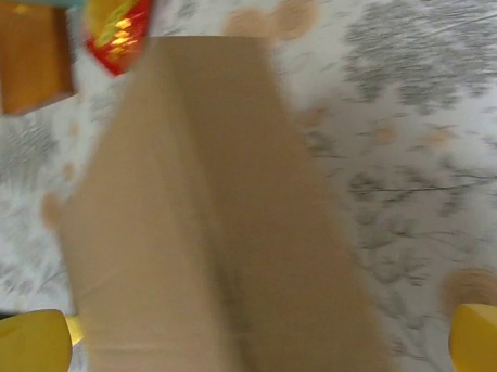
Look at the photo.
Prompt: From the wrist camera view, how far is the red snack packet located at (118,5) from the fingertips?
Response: 32.4 cm

